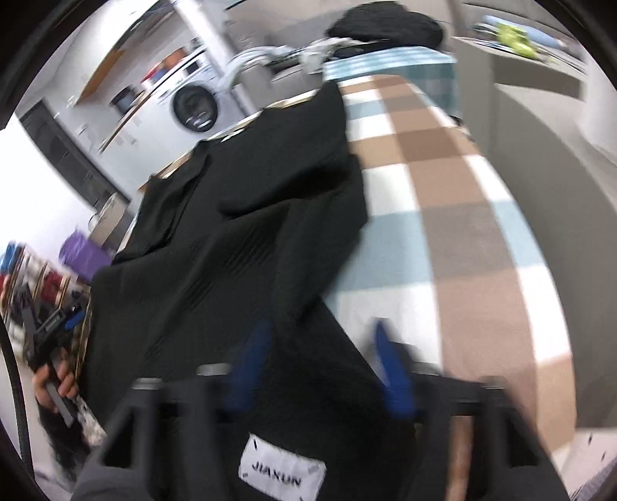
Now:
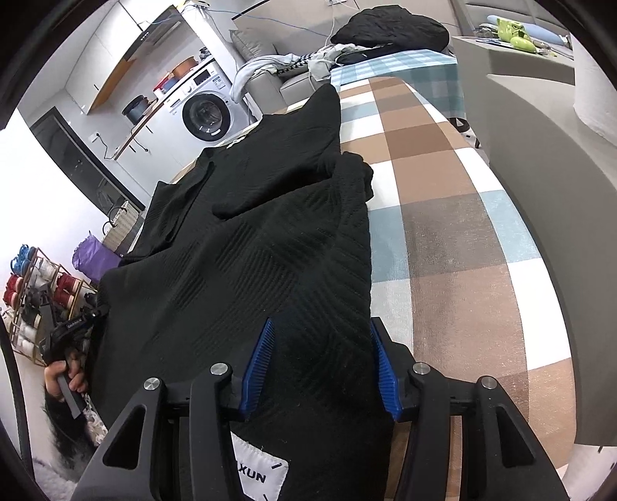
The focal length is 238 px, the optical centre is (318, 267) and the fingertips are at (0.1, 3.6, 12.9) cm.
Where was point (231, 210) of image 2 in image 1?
[240, 207]
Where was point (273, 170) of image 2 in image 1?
[280, 169]
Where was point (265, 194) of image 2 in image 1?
[276, 195]
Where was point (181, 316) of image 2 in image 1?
[187, 319]
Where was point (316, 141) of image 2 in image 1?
[324, 140]
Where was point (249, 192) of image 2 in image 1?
[255, 189]
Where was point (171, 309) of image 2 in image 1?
[175, 311]
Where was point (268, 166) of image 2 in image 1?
[274, 165]
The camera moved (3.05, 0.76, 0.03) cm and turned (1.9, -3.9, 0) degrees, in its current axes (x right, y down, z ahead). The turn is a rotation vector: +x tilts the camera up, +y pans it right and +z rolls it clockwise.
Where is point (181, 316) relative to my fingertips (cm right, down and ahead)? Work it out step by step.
Match in image 1: (187, 319)
Lens distortion: too large to triangulate
Depth by eye ≈ 21.3 cm
Right of the camera ≈ -14.2 cm
Down from the camera ≈ 5.0 cm
From the fingertips = (right, down, depth) - fingertips = (-14.2, 5.0, 21.3) - (0.1, 3.6, 12.9) = (-14.3, 1.4, 8.4) cm
Is that point where the fingertips would close? no
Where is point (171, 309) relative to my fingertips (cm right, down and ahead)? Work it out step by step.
Match in image 1: (175, 311)
Lens distortion: too large to triangulate
Depth by eye ≈ 22.1 cm
Right of the camera ≈ -16.1 cm
Down from the camera ≈ 4.6 cm
From the fingertips = (right, down, depth) - fingertips = (-16.1, 4.6, 22.1) - (0.1, 3.6, 12.9) = (-16.2, 1.0, 9.2) cm
Is that point where the fingertips would close? no
